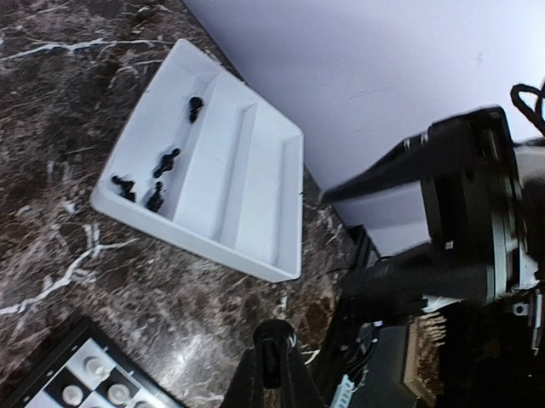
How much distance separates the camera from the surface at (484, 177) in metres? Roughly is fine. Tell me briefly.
Looking through the camera, the surface at (484, 177) is about 0.11 m away.
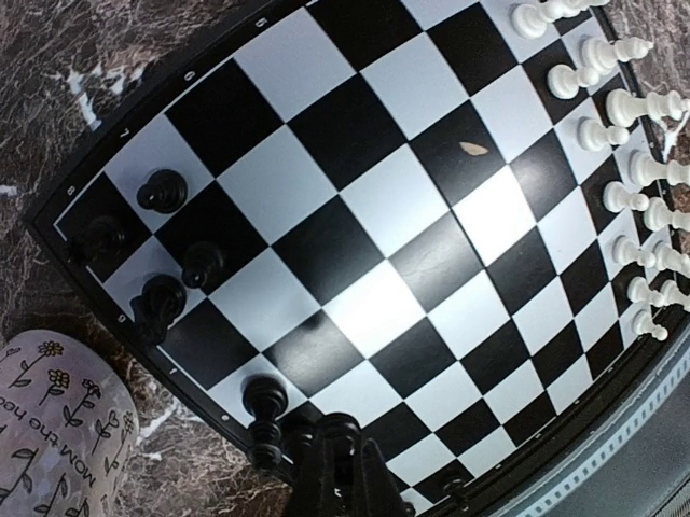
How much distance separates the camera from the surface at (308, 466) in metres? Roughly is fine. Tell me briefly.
Looking through the camera, the surface at (308, 466) is about 0.08 m away.
